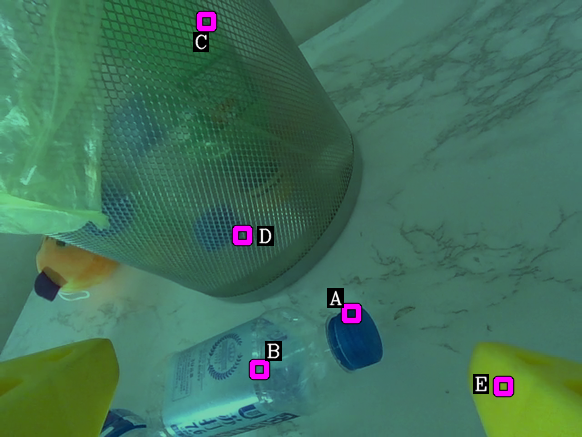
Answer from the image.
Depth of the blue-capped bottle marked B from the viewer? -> Roughly 20.0 centimetres
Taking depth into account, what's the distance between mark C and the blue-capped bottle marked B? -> Roughly 18.6 centimetres
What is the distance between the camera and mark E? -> Roughly 8.0 centimetres
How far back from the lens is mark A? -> Roughly 20.1 centimetres
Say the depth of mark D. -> Roughly 23.8 centimetres
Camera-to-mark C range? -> Roughly 17.8 centimetres
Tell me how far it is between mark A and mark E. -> Roughly 12.3 centimetres
